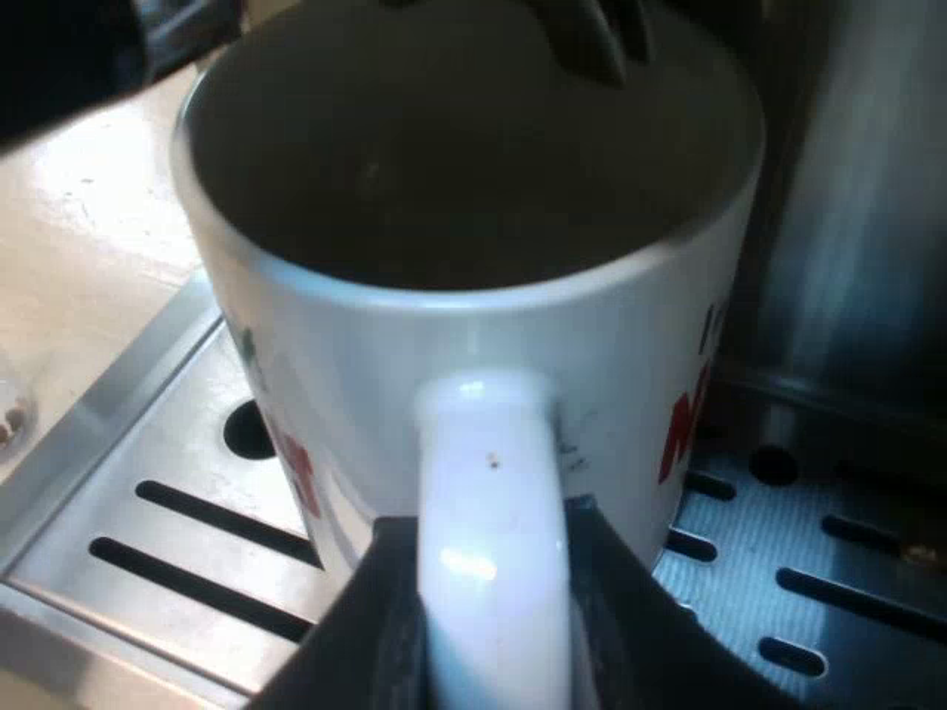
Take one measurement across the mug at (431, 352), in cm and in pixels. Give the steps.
Real size ≈ 7.4 cm
Edges: (238, 349), (712, 357)
Size in the image = √((712 − 238)² + (357 − 349)²) = 474 px
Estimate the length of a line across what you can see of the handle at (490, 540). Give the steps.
Real size ≈ 1.6 cm
Edges: (418, 542), (565, 539)
Size in the image = √((565 − 418)² + (542 − 539)²) = 147 px
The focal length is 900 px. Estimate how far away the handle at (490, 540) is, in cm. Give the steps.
Distance from the camera = focal length × real size / size in the image = 900 × 1.6 / 147 = 9.8 cm
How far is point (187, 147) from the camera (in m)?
0.12
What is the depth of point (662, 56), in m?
0.14
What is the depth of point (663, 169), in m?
0.15
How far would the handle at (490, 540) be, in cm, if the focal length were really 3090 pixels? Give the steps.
Distance from the camera = focal length × real size / size in the image = 3090 × 1.6 / 147 = 33.6 cm
